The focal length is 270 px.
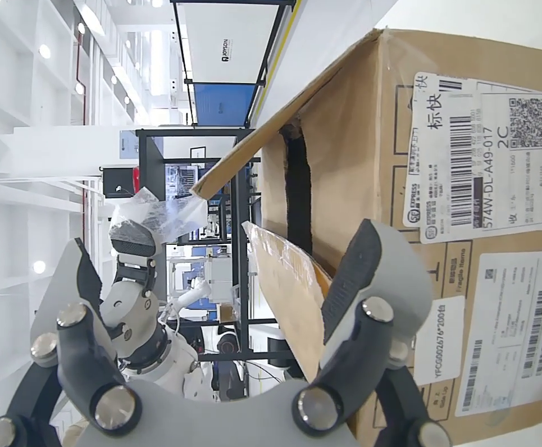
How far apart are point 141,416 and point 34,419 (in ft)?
0.09

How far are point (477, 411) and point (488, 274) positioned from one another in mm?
100

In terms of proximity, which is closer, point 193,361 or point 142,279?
point 142,279

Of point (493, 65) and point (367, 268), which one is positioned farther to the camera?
point (493, 65)

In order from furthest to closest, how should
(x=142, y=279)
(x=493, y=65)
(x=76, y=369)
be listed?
(x=142, y=279) → (x=493, y=65) → (x=76, y=369)

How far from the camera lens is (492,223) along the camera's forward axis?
0.17m

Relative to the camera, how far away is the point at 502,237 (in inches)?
6.71

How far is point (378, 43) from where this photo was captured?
14.3 centimetres

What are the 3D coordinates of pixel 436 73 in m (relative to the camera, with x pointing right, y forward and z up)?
(0.090, 0.151, 0.080)

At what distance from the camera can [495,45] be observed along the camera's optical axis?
6.07 inches

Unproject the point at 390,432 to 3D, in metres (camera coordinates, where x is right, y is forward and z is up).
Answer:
(0.030, 0.074, -0.053)

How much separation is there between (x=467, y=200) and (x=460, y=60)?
7.7cm

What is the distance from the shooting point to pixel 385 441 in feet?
0.24

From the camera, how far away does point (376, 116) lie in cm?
15.1

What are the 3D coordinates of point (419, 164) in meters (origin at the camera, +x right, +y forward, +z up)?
(0.080, 0.157, 0.031)

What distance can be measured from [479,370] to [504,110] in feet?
0.53

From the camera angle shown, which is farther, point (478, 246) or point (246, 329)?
point (246, 329)

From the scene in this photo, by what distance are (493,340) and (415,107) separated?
15.1cm

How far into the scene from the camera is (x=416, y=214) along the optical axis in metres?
0.16

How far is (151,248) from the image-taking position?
10.47 inches

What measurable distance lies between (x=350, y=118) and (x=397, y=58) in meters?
0.04

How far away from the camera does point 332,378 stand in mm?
66

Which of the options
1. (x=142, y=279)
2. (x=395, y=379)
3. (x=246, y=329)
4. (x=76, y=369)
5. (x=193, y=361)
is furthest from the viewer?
(x=246, y=329)
